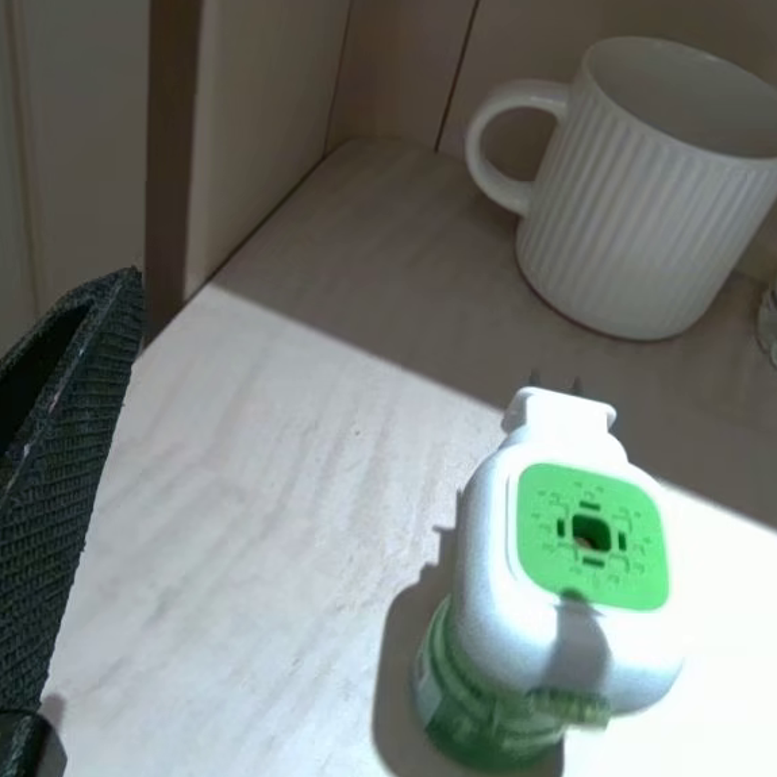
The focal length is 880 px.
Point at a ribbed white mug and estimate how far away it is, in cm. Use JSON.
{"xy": [674, 147], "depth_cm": 30.2}
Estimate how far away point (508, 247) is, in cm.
39.5
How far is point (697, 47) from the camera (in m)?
0.367
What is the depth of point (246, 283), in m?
0.339
